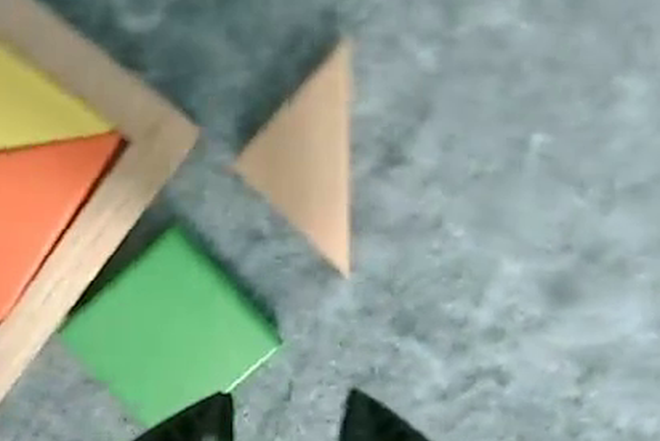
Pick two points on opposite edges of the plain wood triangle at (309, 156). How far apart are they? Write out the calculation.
True span ≈ 2.3 cm
Opposite edges: (237, 156), (350, 157)
Apparent span = √((350 - 237)² + (157 - 156)²) = 113 px
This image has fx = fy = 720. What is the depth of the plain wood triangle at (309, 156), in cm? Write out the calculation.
Depth = focal length × true span / apparent span = 720 × 2.3 / 113 = 14.7 cm
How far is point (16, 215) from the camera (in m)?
0.148
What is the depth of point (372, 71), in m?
0.152
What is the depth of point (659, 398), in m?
0.175
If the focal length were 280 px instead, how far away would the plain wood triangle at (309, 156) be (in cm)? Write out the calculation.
Depth = focal length × true span / apparent span = 280 × 2.3 / 113 = 5.7 cm
